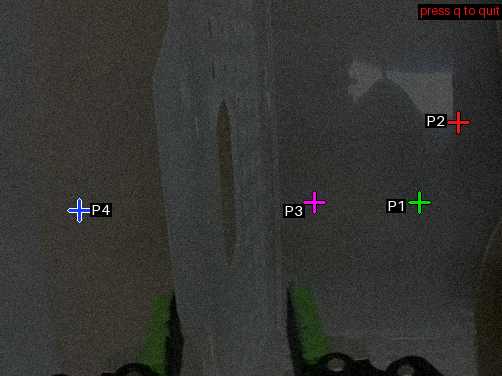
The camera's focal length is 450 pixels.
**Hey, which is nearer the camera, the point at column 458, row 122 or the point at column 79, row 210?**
point at column 458, row 122

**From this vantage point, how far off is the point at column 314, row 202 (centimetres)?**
19.2

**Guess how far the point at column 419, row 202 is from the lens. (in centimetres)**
18.4

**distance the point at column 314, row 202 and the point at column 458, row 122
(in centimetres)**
7.1

